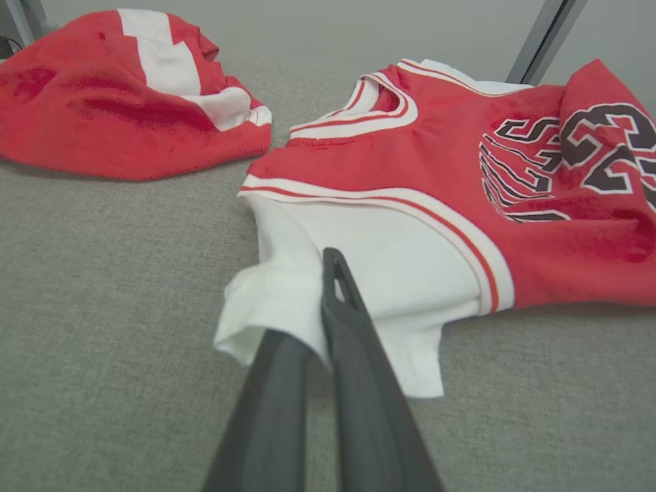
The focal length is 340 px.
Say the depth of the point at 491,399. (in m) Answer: About 0.153 meters from the camera.
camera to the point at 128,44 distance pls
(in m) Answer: About 0.220 meters from the camera.
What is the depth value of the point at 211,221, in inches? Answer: It's roughly 7.8 inches from the lens.
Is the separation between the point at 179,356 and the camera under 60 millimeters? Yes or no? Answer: no
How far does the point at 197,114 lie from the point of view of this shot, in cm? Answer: Around 22.3 centimeters.
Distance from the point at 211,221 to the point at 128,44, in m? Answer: It's about 0.142 meters.
